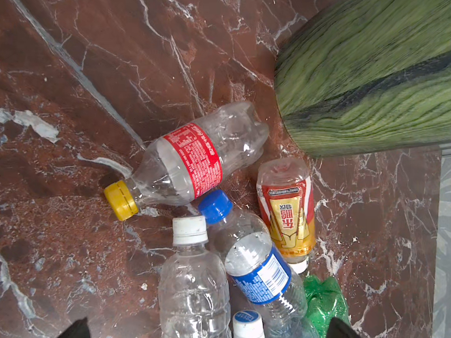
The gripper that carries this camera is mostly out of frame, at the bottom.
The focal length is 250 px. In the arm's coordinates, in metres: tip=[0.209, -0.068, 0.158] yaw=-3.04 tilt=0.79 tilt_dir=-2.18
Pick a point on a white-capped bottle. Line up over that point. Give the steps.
White-capped bottle: at (195, 314)
Spot straight below the gripper: (107, 269)
Gap right in the image ≈ 0.054 m
Gap up in the image ≈ -0.030 m
Image right, in the arm's axes = (cos(yaw), sin(yaw)) = (cos(-3.04), sin(-3.04)) = (-0.995, -0.101)
Image up, in the arm's axes = (-sin(yaw), cos(yaw)) = (0.101, -0.995)
Move = gap right · image right + gap up · image up = 0.054 · (-0.995, -0.101) + (-0.030) · (0.101, -0.995) = (-0.057, 0.024) m
Goal = tip + move = (0.209, -0.068) + (-0.057, 0.024) = (0.152, -0.044) m
Distance to move = √((-0.057)² + 0.024²) = 0.062 m
Already lined up (within 0.02 m)? 0.062 ≥ 0.02, so no
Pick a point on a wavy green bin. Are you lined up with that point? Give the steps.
Wavy green bin: at (433, 59)
Spot straight below the gripper: (107, 269)
Gap right in the image ≈ 0.220 m
Gap up in the image ≈ 0.168 m
Image right, in the arm's axes = (cos(yaw), sin(yaw)) = (cos(-3.04), sin(-3.04)) = (-0.995, -0.101)
Image up, in the arm's axes = (-sin(yaw), cos(yaw)) = (0.101, -0.995)
Move = gap right · image right + gap up · image up = 0.220 · (-0.995, -0.101) + 0.168 · (0.101, -0.995) = (-0.202, -0.189) m
Goal = tip + move = (0.209, -0.068) + (-0.202, -0.189) = (0.007, -0.257) m
Distance to move = √((-0.202)² + (-0.189)²) = 0.277 m
Lined up (within 0.02 m)? 0.277 ≥ 0.02, so no
